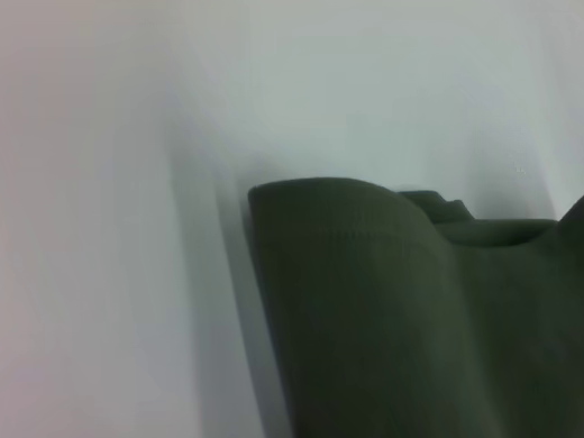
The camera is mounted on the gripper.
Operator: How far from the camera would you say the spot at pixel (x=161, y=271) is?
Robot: 19.5 centimetres
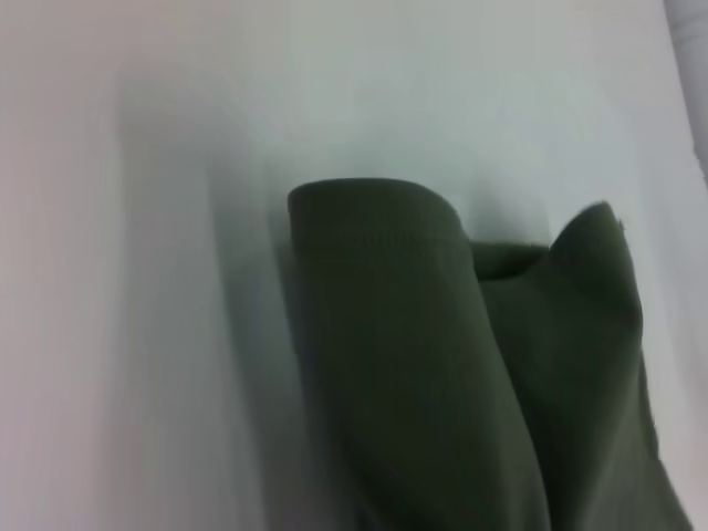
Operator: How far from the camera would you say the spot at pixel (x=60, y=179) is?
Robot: 17.7 centimetres
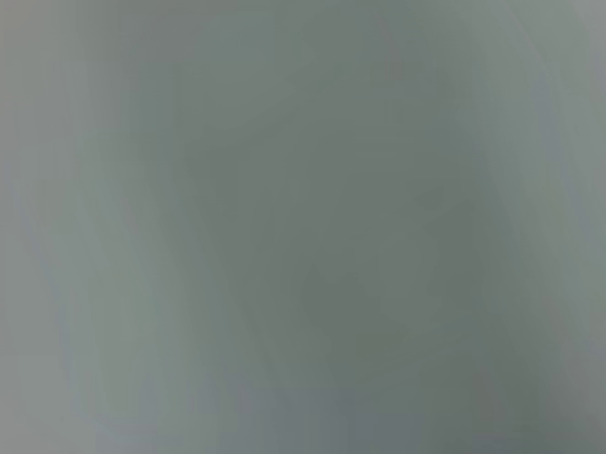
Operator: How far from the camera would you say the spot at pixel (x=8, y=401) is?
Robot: 21.6 centimetres
